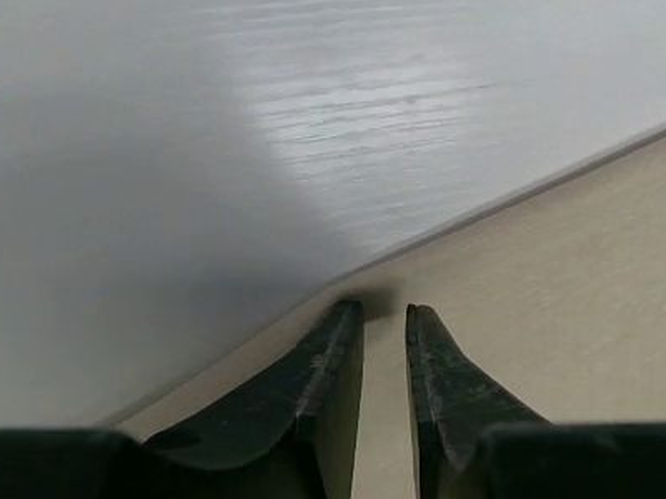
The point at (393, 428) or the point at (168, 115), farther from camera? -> The point at (393, 428)
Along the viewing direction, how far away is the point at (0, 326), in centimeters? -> 12.1 cm
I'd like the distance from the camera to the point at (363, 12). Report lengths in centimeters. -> 11.8 cm
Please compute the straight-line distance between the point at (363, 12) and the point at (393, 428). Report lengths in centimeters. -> 10.8 cm
